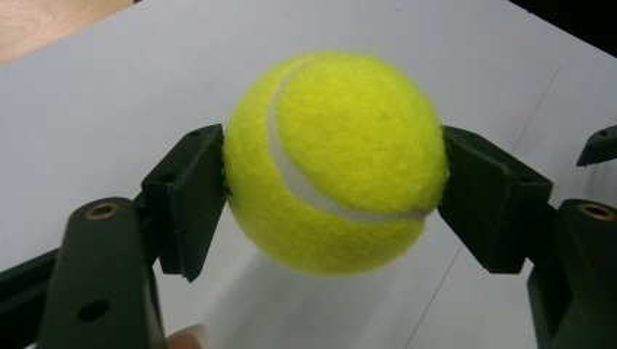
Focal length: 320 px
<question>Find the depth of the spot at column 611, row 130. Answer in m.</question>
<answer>0.182 meters</answer>
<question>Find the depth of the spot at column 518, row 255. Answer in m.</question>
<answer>0.082 meters</answer>
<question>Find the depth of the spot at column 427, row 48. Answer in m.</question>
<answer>0.276 meters</answer>
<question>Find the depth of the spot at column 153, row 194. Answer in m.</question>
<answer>0.074 meters</answer>
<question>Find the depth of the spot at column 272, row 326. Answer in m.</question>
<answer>0.157 meters</answer>
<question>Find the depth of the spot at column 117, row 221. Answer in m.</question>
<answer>0.070 meters</answer>
